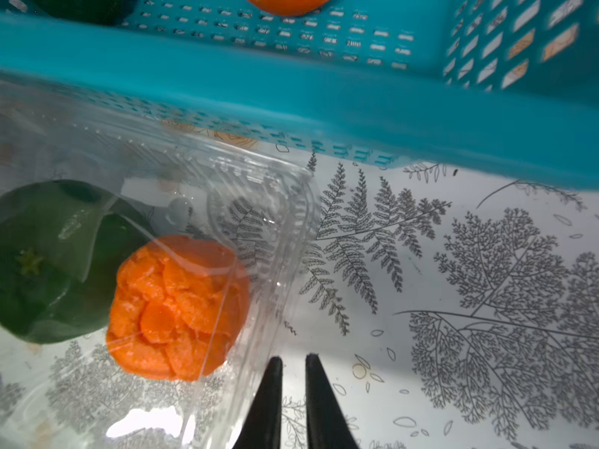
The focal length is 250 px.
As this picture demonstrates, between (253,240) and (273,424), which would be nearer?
(273,424)

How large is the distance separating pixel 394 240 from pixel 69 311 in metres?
0.166

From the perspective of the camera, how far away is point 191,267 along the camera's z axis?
0.116 meters

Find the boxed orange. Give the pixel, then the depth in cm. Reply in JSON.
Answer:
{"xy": [180, 307], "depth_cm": 11.0}

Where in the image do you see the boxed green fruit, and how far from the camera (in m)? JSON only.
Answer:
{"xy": [36, 265], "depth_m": 0.105}

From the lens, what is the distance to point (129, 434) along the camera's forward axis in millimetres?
149

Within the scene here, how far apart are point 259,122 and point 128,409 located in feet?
0.613

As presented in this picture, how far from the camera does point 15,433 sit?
6.16 inches

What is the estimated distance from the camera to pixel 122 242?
12.5 cm

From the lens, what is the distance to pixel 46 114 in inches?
7.31

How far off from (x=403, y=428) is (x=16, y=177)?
304mm

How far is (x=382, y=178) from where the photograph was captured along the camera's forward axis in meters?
0.152

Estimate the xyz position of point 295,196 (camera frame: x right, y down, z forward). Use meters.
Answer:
(-0.003, -0.016, 0.157)

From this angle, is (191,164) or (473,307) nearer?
(473,307)

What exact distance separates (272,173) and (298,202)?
24 millimetres

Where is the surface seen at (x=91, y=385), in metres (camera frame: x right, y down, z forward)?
(-0.134, 0.096, 0.155)

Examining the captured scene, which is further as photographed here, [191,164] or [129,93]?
[191,164]

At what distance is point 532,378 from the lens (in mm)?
132

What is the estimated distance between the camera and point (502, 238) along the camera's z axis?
141 mm
